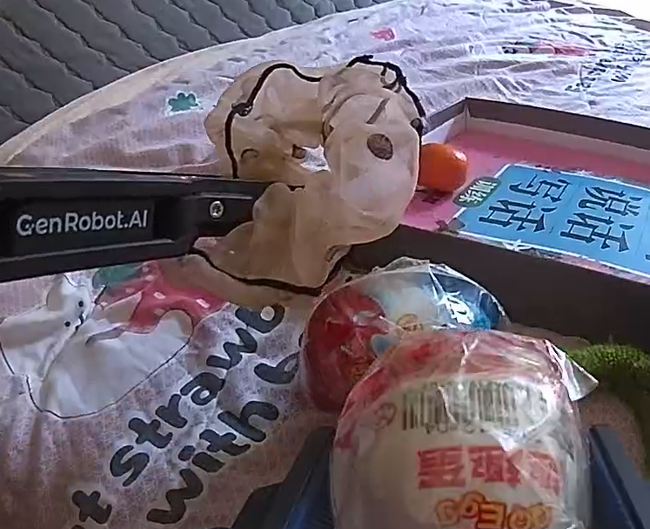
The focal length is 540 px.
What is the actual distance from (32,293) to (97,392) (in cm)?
12.0

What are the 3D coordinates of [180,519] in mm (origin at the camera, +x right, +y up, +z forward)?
(-57, -89, 174)

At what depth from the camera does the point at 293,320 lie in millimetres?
252

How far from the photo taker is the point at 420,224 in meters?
0.310

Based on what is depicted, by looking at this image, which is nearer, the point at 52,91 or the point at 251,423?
the point at 251,423

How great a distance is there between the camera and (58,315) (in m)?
0.290

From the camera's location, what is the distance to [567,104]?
0.476 metres

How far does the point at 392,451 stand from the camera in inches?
3.33

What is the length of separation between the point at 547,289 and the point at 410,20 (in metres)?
0.702

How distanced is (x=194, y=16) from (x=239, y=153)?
0.744 metres

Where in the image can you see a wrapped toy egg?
[460,474]

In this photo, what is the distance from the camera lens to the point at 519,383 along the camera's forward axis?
3.50 inches

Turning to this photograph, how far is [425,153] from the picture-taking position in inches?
13.16

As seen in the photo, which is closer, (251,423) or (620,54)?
(251,423)

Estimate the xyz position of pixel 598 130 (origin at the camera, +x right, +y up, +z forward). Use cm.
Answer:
(20.8, 10.9, 36.9)

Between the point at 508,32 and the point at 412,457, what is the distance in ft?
2.484

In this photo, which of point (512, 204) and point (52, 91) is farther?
point (52, 91)

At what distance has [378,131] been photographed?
16.8 centimetres

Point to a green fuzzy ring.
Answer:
[631,376]
